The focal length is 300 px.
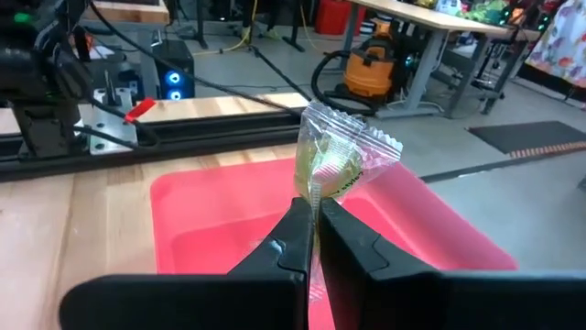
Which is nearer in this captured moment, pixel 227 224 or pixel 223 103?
pixel 227 224

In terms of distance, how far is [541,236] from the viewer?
1614 millimetres

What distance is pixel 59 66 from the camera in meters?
0.277

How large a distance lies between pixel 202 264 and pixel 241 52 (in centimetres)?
382.2

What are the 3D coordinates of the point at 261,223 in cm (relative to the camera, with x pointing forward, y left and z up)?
(30.9, 3.1, -6.1)

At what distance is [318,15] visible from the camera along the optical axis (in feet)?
15.335

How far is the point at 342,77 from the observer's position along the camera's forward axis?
329.4 cm

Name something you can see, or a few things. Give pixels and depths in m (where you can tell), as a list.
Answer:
- clear-wrapped candy [341,160]
- pink bin [439,228]: 0.288 m

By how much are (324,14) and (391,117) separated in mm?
2719

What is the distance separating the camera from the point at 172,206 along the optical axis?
277 millimetres

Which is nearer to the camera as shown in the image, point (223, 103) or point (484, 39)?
point (223, 103)

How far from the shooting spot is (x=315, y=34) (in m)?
4.780

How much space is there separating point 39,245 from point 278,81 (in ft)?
9.701

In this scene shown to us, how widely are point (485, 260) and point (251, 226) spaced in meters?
0.210

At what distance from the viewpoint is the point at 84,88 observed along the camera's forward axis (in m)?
0.302

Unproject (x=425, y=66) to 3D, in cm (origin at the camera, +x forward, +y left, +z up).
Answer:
(254.2, -114.0, 82.8)

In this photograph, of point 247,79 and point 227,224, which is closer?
point 227,224

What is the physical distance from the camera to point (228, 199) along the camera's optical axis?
30.6cm
